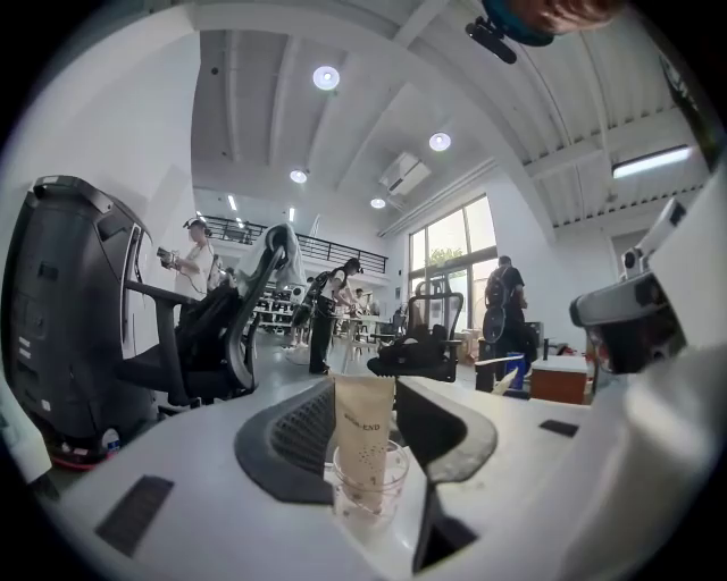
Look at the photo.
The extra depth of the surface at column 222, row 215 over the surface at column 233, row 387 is 15.7 ft.
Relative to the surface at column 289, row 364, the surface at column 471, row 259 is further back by 5.6 ft.
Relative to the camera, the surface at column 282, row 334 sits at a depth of 16.7 ft.
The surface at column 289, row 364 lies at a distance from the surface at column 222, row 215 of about 22.3 ft.
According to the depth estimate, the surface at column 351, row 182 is 18.2 ft from the camera.
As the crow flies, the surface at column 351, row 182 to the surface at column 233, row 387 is 21.8 ft.
